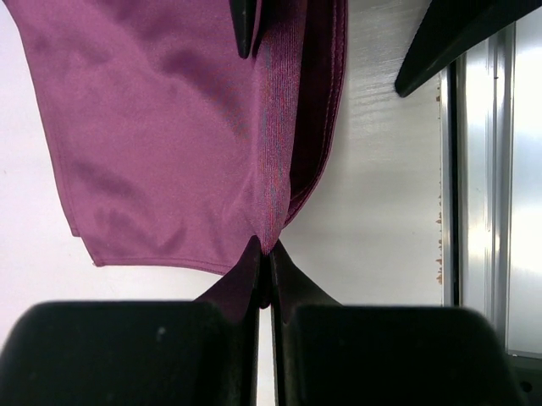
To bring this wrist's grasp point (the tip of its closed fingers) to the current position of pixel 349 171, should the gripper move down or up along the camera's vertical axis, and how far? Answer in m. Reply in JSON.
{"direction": "up", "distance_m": 0.036}

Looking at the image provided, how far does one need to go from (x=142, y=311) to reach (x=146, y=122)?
210 mm

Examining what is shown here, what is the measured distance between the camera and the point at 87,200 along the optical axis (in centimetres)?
26.0

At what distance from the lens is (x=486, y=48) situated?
143 millimetres

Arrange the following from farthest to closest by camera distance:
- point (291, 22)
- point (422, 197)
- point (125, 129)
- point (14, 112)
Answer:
1. point (14, 112)
2. point (125, 129)
3. point (422, 197)
4. point (291, 22)

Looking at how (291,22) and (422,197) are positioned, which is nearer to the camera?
(291,22)

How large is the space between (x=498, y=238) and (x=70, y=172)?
290 millimetres

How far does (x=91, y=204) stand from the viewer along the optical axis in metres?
0.259

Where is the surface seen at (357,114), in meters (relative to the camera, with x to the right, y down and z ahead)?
(0.044, -0.046, 0.170)

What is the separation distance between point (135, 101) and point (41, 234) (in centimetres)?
17.1

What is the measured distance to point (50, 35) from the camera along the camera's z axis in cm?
23.3

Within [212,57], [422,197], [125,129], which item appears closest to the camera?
[422,197]

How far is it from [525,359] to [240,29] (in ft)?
0.679

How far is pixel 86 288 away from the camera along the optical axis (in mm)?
293

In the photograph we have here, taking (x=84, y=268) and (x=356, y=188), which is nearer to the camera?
(x=356, y=188)

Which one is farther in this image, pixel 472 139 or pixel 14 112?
pixel 14 112

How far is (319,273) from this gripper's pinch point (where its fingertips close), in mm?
65

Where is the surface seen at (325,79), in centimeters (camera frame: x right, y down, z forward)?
(2.7, -6.3, 16.6)

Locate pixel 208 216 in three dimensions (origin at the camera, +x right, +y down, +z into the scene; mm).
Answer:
(-41, 7, 217)

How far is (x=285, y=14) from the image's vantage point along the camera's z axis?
141 mm

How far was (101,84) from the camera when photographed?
0.227 metres

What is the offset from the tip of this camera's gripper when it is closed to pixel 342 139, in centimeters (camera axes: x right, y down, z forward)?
(4.1, -5.3, 2.7)

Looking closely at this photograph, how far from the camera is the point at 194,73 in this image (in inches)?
7.64

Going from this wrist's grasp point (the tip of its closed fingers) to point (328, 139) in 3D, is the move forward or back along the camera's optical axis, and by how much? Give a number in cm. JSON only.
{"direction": "forward", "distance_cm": 2.5}

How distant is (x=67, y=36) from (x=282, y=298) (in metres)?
0.248

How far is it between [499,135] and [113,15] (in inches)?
9.06

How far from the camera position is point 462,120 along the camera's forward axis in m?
0.153
